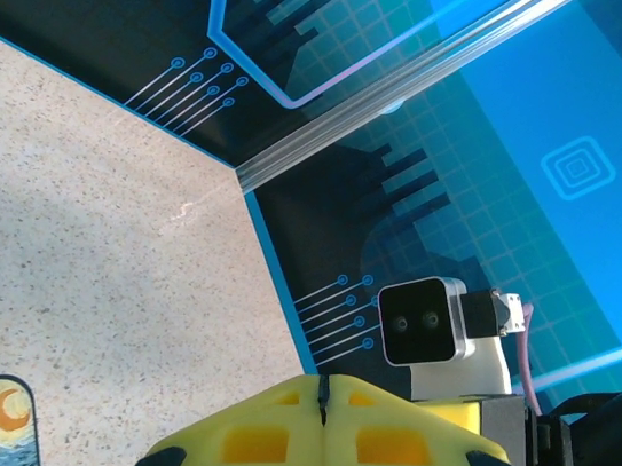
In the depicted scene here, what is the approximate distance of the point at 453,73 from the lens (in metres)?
0.724

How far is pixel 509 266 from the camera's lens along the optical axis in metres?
0.635

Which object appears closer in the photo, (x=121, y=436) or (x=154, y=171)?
(x=121, y=436)

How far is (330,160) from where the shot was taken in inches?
31.19

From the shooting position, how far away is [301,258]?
78.2cm

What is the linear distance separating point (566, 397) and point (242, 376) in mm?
422

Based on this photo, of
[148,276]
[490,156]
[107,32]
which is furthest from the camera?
[490,156]

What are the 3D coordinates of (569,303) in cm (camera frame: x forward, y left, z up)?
(59.2, -35.1, -9.6)

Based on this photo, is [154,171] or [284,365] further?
[284,365]

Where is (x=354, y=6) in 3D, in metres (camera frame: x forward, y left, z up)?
(0.592, -0.058, 0.302)

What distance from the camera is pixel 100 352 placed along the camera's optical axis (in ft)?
1.208

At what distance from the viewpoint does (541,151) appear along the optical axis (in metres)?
0.644

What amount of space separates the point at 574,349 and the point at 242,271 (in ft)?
1.522

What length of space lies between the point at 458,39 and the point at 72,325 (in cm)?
66.7

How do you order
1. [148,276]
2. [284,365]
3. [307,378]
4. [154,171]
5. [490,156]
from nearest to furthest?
1. [307,378]
2. [148,276]
3. [154,171]
4. [284,365]
5. [490,156]

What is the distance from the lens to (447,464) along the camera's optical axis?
0.059 metres

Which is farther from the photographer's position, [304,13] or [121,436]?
[304,13]

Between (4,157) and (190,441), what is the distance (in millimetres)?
405

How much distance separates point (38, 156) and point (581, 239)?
65.4cm

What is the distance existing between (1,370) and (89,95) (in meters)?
0.343

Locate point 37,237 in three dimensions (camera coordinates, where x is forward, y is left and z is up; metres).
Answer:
(0.368, 0.225, -0.004)

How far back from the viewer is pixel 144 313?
17.13 inches

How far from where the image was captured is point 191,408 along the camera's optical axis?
429mm
